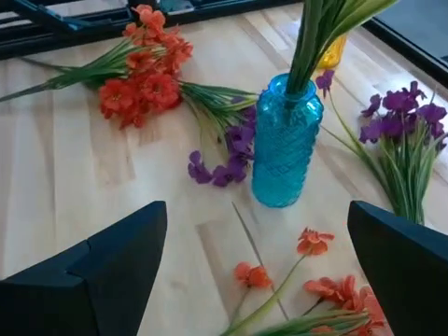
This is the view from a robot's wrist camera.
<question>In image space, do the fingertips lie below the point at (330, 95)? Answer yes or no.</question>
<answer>Yes.</answer>
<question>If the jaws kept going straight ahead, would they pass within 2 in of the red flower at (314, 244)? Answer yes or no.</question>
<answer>No.</answer>
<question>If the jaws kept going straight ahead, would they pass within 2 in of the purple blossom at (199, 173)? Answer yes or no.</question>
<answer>No.</answer>
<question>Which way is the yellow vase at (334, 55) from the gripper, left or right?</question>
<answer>Right.</answer>
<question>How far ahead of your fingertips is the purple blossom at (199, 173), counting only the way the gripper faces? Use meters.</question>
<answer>0.215 m.</answer>
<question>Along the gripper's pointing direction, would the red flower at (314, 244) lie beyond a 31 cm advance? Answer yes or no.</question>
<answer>No.</answer>
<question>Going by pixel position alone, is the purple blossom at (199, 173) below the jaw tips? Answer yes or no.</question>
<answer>No.</answer>
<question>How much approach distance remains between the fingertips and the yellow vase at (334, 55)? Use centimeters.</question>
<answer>39.5 cm.</answer>
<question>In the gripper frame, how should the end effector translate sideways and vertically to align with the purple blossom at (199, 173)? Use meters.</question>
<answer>0.052 m to the left, then 0.071 m down.</answer>
